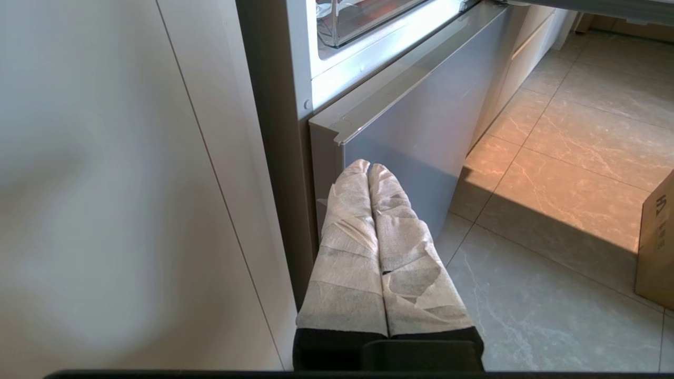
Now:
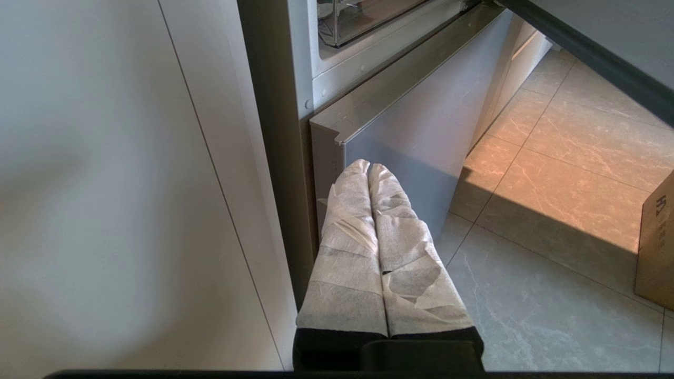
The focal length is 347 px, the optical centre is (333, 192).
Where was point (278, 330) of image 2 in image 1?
[278, 330]
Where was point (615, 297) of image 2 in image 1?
[615, 296]
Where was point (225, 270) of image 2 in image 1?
[225, 271]
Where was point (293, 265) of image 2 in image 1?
[293, 265]
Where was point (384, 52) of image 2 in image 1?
[384, 52]
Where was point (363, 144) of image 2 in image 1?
[363, 144]
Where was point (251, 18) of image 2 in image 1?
[250, 19]
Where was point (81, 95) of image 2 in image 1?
[79, 96]
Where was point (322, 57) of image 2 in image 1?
[321, 57]
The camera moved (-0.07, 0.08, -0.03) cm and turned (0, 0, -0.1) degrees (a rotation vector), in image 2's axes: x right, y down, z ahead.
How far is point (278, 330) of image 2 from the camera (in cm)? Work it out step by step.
In image 1: (278, 330)
Lens distortion: small
Corrected for the turn = (278, 330) rotated by (0, 0, 0.1) degrees = (278, 330)
Disparity in x = 278 - 278 = 0 px, too small to triangulate
Depth ≈ 65.5 cm
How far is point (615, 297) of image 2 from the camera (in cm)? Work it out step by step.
In image 1: (615, 296)
Lens distortion: small
Corrected for the turn = (615, 296) rotated by (0, 0, 0.1) degrees = (615, 296)
Disparity in y = 296 - 297 = -1 px, too small to triangulate
Depth ≈ 107.6 cm
